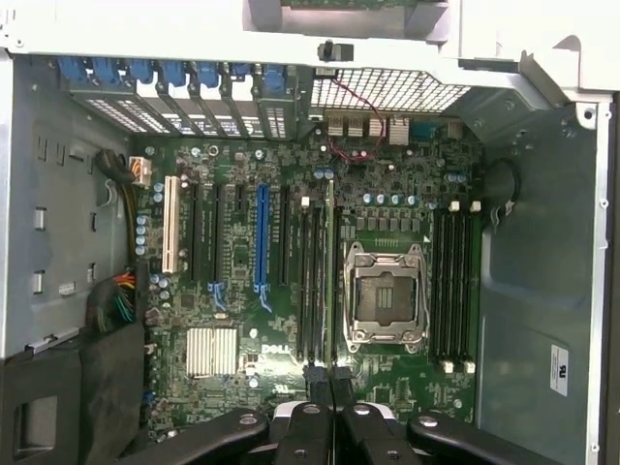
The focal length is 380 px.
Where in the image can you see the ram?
(330, 281)

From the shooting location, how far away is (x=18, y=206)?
0.213 meters

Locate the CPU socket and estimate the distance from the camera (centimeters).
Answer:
(386,295), 35.9 centimeters

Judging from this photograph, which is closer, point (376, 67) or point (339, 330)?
point (376, 67)

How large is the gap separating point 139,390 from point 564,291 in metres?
0.335

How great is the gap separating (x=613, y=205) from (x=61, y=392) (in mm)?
341

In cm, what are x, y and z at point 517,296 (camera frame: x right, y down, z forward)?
(16.9, 4.9, 30.8)

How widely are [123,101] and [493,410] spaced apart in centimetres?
39.2

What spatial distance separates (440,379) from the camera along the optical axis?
0.364 m

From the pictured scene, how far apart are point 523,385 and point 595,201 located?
0.513 feet

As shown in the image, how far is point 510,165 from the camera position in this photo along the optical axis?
1.031 feet

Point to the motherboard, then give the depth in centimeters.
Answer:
(242, 310), 35.6 centimeters

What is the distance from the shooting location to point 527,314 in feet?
0.960

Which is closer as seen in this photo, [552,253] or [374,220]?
[552,253]

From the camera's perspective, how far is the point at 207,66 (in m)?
0.230

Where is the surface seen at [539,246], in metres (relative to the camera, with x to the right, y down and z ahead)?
(0.170, 0.007, 0.281)

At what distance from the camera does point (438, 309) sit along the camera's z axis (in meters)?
0.361

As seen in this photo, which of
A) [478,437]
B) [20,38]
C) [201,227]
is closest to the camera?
[478,437]

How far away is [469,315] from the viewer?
1.191 feet

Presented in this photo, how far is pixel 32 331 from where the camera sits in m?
0.226
